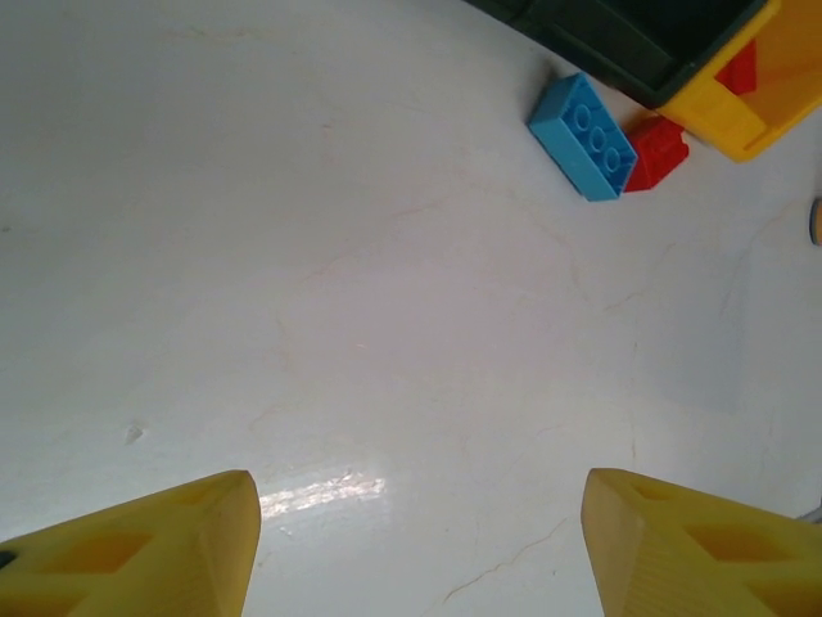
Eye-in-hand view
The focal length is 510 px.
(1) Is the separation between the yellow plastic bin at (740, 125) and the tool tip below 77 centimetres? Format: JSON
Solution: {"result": true}
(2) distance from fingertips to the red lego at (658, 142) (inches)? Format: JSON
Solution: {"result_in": 11.1}
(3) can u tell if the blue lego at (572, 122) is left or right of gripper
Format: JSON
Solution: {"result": "right"}
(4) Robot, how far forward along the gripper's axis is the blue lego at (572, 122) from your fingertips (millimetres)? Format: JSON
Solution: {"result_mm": 198}
